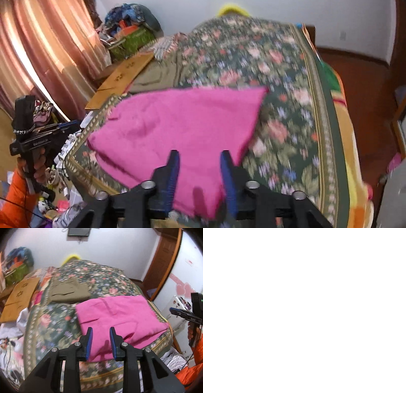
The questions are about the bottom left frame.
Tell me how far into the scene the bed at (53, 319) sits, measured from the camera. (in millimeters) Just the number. 240
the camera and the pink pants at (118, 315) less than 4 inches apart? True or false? False
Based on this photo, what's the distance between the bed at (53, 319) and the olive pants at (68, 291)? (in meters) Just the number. 0.171
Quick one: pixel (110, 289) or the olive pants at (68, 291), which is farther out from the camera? pixel (110, 289)
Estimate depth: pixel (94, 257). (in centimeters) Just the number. 134.1
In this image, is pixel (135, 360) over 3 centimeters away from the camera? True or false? True
